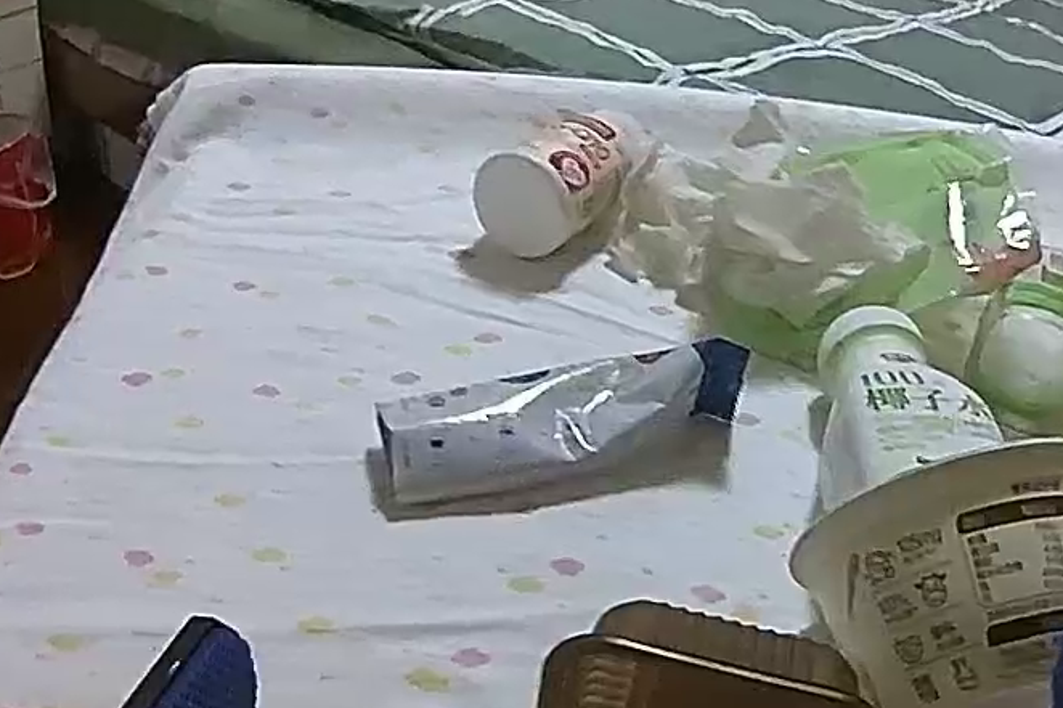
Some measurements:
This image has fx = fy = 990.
Q: If the printed label at (991, 567) drifted to the right in the image and the crushed toothpaste tube at (556, 421) didn't move, would the two get closer horizontally?
A: no
Q: If this photo were rotated 90 degrees counterclockwise, would the printed label at (991, 567) be below or above the crushed toothpaste tube at (556, 421)?
A: above
Q: If this image were a map with north pointing up, which of the crushed toothpaste tube at (556, 421) or the printed label at (991, 567) would lie further north?
A: the crushed toothpaste tube
Q: If both were identical tools, which would look larger to this wrist camera, the crushed toothpaste tube at (556, 421) or the printed label at (991, 567)?
A: the printed label
